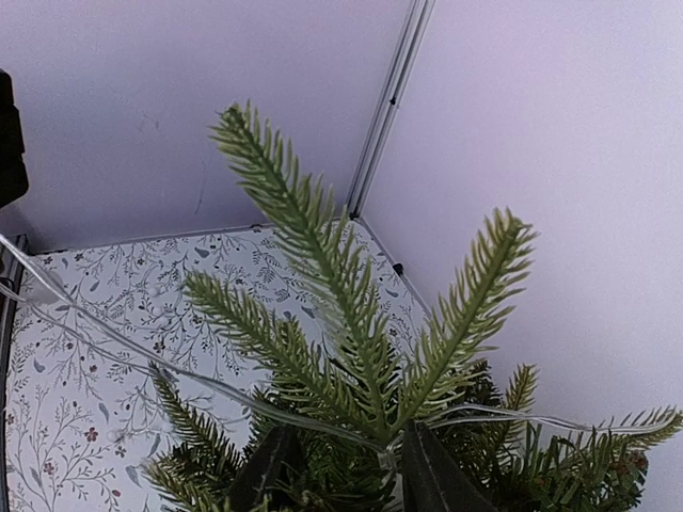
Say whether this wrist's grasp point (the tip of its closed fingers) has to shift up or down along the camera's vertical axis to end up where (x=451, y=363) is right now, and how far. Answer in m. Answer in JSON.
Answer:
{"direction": "up", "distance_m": 0.023}

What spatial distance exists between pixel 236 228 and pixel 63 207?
0.35 metres

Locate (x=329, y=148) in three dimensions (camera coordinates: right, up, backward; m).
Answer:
(-0.029, 0.217, -0.733)

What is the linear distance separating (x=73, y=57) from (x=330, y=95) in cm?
46.2

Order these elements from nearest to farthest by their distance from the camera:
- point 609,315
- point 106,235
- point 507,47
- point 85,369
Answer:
point 609,315 < point 85,369 < point 507,47 < point 106,235

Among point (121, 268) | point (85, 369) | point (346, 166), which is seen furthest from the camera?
point (346, 166)

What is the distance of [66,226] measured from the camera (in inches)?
22.26

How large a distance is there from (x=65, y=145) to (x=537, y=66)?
747 millimetres

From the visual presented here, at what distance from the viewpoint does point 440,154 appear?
0.61 m

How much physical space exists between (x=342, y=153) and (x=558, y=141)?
17.90 inches

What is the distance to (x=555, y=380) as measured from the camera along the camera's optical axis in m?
0.44

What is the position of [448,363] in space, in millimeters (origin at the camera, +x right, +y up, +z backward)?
(28, -29, -91)

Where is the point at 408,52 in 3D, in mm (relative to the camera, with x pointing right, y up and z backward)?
(124, 384, -616)

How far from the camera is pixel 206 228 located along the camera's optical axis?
2.417ft

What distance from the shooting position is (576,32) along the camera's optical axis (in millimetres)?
346

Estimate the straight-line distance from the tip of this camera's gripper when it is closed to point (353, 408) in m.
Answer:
0.01

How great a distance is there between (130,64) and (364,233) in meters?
0.57

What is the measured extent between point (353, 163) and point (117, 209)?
504mm

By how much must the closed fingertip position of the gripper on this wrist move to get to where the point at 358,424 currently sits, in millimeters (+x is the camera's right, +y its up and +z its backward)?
(3, 0, -10)

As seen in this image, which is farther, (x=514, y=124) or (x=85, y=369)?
(x=514, y=124)

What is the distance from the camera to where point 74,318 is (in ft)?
1.47

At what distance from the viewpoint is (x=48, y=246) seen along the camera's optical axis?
0.57 meters

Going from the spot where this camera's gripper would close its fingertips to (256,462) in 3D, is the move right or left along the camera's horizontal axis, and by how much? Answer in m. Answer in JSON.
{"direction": "left", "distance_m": 0.021}

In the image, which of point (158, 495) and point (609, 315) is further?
point (609, 315)

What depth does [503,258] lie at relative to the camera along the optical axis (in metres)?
0.07

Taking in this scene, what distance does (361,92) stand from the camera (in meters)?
0.67
